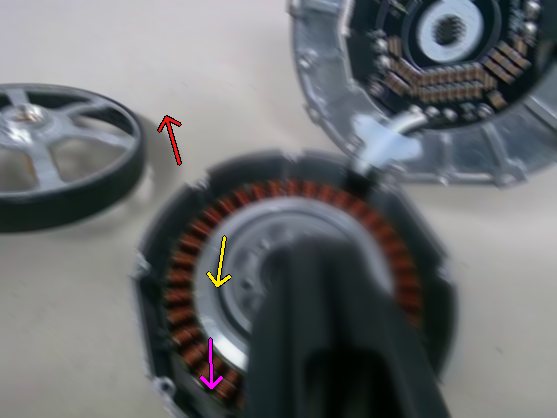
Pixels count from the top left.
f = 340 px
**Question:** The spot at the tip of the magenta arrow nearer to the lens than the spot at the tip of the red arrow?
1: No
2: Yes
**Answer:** 2: Yes

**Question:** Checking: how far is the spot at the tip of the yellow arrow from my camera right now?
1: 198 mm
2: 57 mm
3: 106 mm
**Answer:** 3: 106 mm

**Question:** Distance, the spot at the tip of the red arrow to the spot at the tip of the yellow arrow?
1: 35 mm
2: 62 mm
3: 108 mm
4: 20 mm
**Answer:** 3: 108 mm

